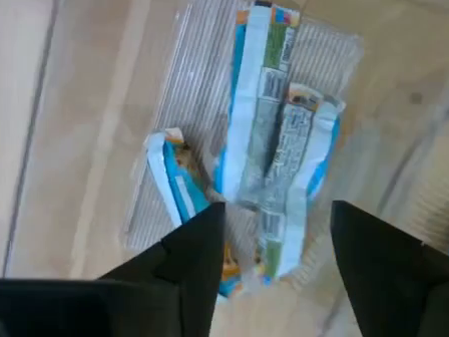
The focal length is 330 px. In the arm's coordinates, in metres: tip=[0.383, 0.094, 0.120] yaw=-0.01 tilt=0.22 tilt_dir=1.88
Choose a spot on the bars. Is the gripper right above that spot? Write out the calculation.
Bars: at (292, 148)
Where the gripper would land: (265, 167)
Offset right in the image ≈ 0.016 m
Offset up in the image ≈ 0.012 m
Image right, in the arm's axes = (cos(yaw), sin(yaw)) = (cos(-0.01), sin(-0.01)) = (1.000, -0.010)
Image up, in the arm's axes = (-sin(yaw), cos(yaw)) = (0.010, 1.000)
Move = offset right × image right + offset up × image up = 0.016 × (1.000, -0.010) + 0.012 × (0.010, 1.000) = (0.016, 0.012) m
New position = tip + move = (0.383, 0.094) + (0.016, 0.012) = (0.399, 0.106) m
Length of the move = √(0.016² + 0.012²) = 0.02000 m
Lined up (within 0.02 m)? 0.02000 ≥ 0.02, so no
